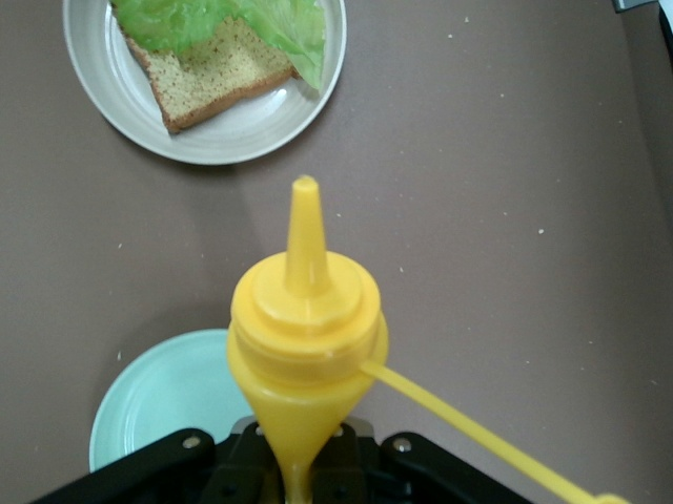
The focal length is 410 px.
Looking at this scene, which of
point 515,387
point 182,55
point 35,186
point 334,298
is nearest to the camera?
point 334,298

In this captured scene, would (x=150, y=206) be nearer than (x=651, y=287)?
Yes

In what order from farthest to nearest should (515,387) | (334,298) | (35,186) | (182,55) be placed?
(515,387), (35,186), (182,55), (334,298)

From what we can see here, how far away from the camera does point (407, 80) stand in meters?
0.330

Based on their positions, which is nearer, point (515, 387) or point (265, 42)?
point (265, 42)

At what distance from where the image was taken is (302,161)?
0.328 meters

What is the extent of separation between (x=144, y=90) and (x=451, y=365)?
331mm

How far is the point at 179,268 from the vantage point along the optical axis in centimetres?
32.5

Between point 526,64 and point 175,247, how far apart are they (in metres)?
0.325

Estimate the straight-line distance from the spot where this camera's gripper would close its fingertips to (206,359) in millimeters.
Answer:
183

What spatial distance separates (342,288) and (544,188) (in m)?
0.306

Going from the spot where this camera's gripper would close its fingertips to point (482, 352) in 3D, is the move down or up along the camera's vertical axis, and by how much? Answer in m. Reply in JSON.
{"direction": "down", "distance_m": 0.026}

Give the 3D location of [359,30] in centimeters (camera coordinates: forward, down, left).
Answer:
(32.4, -17.9, -1.6)

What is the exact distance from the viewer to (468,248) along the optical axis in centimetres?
34.3

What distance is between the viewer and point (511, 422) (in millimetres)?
357

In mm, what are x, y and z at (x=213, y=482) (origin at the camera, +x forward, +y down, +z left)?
(89, 51, 28)

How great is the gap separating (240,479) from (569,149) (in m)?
0.363

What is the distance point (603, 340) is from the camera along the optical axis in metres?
0.359

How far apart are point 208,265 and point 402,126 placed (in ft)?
0.634

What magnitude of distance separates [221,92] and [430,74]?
16.7cm

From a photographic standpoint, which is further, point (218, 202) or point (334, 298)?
point (218, 202)

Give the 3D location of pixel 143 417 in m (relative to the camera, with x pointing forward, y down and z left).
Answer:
(0.321, 0.131, 0.156)

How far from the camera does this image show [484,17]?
33.1 cm

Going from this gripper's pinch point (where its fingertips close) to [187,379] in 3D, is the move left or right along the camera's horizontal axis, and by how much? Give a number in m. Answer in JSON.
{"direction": "left", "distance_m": 0.109}

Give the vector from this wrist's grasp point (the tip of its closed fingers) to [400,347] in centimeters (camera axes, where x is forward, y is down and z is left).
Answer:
(18.0, 1.9, -6.2)

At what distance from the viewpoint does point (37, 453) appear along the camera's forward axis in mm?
325

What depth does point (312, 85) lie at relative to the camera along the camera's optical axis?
30.3 centimetres
